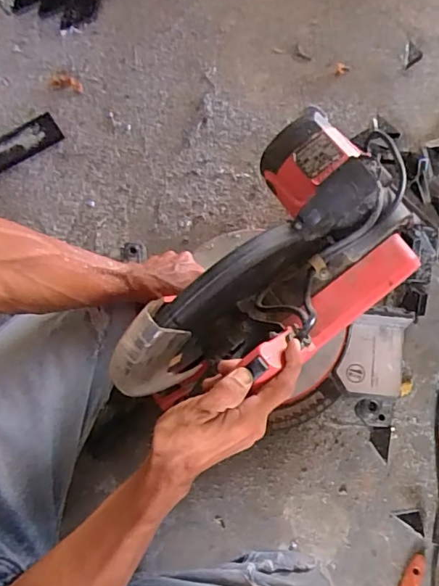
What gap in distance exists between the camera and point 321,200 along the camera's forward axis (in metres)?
0.53

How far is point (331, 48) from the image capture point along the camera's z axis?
3.120ft

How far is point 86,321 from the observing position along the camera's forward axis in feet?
1.98

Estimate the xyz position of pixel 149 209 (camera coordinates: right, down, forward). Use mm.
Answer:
(-112, -133, 881)

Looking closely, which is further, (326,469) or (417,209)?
(417,209)

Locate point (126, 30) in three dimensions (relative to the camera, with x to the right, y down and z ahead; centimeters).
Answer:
(-16.0, -46.1, 99.3)

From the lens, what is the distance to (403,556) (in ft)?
2.28

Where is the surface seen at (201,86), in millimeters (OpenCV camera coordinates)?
(-28, -352, 943)

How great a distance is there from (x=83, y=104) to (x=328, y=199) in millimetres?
583

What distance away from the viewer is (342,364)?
2.372 ft

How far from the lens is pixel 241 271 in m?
0.49

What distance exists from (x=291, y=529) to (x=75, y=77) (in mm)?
825

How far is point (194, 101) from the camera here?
0.94 meters

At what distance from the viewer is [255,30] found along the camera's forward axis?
97.9cm

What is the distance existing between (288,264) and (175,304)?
160mm

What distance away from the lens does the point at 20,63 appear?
97.2 cm

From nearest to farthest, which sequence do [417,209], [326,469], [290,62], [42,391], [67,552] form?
1. [67,552]
2. [42,391]
3. [326,469]
4. [417,209]
5. [290,62]

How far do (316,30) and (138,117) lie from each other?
35.0 centimetres

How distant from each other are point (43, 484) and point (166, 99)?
0.67 metres

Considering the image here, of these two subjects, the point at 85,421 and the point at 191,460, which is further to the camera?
the point at 85,421

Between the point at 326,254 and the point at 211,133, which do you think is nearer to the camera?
the point at 326,254

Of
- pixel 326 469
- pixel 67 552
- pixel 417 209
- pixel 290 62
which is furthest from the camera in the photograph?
pixel 290 62

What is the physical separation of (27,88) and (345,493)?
33.51 inches
